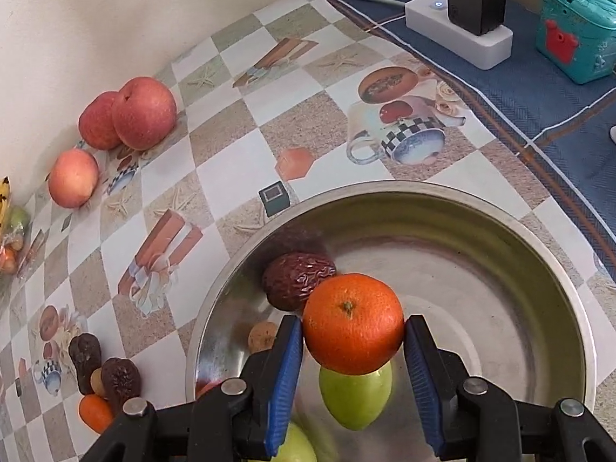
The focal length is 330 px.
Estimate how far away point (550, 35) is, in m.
0.229
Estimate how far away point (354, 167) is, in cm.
24.1
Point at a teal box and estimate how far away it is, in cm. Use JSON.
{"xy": [583, 31], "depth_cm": 18.8}
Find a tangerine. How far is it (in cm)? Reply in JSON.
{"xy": [352, 316], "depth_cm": 10.7}
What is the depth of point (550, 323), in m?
0.158
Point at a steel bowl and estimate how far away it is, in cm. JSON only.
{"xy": [496, 301], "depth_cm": 18.3}
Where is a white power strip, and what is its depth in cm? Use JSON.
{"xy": [427, 18], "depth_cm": 27.0}
